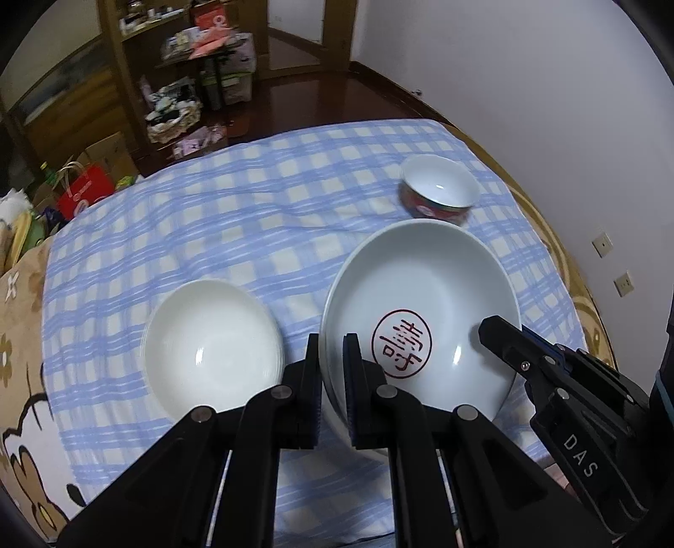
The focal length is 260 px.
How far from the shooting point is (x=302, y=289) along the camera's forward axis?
0.276 m

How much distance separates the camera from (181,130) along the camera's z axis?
2.957 ft

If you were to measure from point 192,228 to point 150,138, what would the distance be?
1063 mm

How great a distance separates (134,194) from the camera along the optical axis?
1.056 feet

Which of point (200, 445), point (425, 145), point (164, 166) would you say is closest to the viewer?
point (200, 445)

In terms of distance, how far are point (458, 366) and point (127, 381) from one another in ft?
1.084

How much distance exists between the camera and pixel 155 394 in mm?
174

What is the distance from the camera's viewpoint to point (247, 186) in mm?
350

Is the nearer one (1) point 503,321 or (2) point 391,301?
(1) point 503,321

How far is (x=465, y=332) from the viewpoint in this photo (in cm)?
14.6

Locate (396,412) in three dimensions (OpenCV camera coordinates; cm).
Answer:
(1.9, 4.1, 6.8)

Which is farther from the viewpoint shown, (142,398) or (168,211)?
(168,211)

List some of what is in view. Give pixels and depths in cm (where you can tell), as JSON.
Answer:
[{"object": "plain white plate", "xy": [211, 346], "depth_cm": 23.1}, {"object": "red bag", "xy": [84, 194]}, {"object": "blue checked cloth", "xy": [232, 219], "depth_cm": 30.7}]

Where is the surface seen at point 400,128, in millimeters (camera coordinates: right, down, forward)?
(130, -283, 437)

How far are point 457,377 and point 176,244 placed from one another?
0.333 metres

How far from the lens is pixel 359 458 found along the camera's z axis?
0.203 metres

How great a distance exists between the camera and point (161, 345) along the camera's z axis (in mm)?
204

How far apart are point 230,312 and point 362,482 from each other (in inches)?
8.33
